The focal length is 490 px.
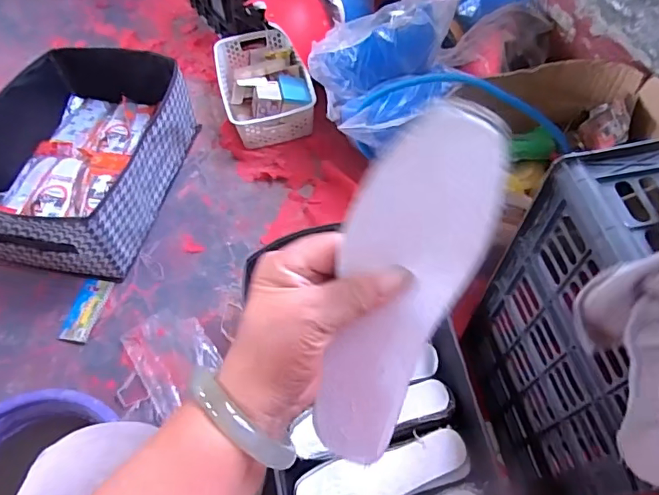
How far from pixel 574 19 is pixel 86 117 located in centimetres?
104.7

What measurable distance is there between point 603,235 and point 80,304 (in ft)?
2.79

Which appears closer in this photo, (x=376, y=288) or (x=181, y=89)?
(x=376, y=288)

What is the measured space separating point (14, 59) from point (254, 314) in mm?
1451

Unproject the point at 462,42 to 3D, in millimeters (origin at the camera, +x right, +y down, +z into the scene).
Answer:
(262, -404, 970)

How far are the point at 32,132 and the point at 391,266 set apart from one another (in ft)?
3.39

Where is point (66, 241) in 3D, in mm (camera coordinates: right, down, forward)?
(-453, -11, 849)

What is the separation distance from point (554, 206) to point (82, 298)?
0.81m

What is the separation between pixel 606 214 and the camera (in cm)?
42.0

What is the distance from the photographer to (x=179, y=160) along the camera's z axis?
3.467 feet

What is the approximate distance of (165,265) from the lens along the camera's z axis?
98.5cm

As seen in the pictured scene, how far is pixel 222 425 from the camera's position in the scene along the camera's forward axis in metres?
0.26

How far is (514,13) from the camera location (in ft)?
3.38

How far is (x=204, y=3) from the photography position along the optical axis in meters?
1.27

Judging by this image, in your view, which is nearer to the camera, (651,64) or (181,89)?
(651,64)

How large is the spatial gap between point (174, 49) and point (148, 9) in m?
0.23

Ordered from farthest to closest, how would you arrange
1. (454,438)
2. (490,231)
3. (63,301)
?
(63,301)
(454,438)
(490,231)

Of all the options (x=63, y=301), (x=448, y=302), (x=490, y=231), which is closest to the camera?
(x=490, y=231)

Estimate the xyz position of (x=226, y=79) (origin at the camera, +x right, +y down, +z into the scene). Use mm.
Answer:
(-251, -407, 1194)

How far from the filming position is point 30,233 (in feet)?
2.80

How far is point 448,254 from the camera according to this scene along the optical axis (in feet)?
0.83

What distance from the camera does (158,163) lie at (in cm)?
95.7

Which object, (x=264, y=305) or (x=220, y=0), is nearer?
(x=264, y=305)
